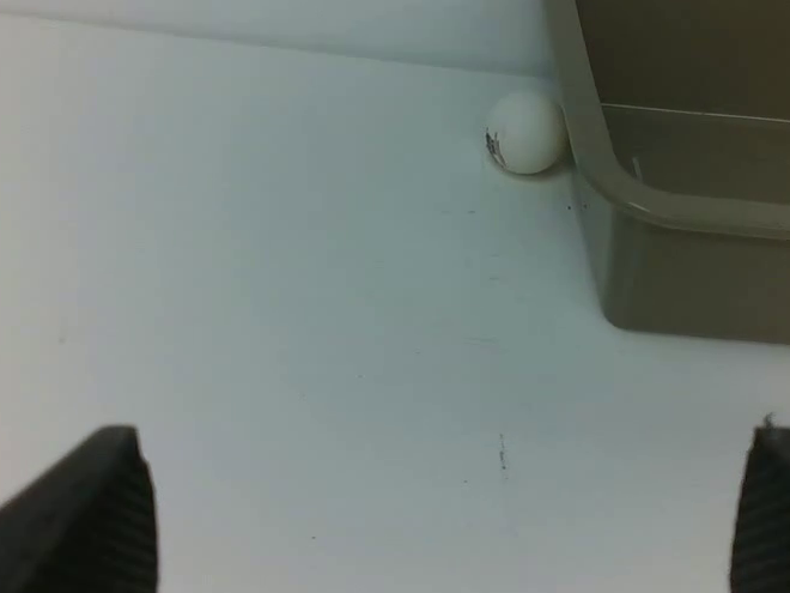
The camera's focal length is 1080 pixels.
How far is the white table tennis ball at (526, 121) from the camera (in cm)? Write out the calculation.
Real size ≈ 3.9 cm
Edges: (526, 91), (526, 174)
Size in the image = 174 - 91 = 83 px
Distance from the camera = focal length · real size / size in the image = 1080 · 3.9 / 83 = 50.7 cm
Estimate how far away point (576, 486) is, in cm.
39.3
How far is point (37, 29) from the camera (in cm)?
56.3
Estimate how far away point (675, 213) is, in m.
0.374
